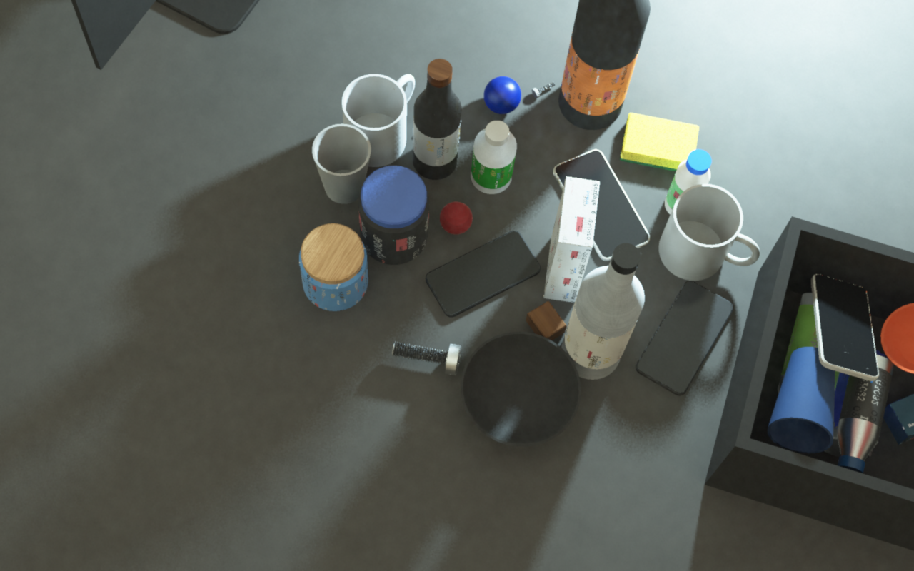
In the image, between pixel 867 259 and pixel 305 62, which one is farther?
pixel 305 62

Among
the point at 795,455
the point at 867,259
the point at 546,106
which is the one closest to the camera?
the point at 795,455

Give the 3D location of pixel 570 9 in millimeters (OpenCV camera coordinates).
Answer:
(160, -390, 1989)

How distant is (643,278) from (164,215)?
631 millimetres

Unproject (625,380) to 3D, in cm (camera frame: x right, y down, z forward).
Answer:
(21.3, 12.0, 177.9)

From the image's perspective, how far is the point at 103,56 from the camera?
1.811 meters

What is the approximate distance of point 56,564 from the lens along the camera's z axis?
5.451 ft

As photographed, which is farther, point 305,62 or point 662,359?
point 305,62

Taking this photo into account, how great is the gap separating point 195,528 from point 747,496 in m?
0.670

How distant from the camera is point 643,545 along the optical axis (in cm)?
169.8

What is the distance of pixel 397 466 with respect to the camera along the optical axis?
172.4 centimetres

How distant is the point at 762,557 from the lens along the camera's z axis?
1699 millimetres

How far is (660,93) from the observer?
1943 millimetres

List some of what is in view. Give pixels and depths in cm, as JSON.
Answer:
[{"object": "mug", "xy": [706, 225], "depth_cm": 186.3}, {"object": "bolt", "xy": [430, 355], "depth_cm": 175.3}]

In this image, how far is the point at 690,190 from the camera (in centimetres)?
177.2

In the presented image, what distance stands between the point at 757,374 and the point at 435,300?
431 mm

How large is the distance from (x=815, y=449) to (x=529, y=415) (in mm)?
349

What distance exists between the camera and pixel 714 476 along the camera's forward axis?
1.691 m
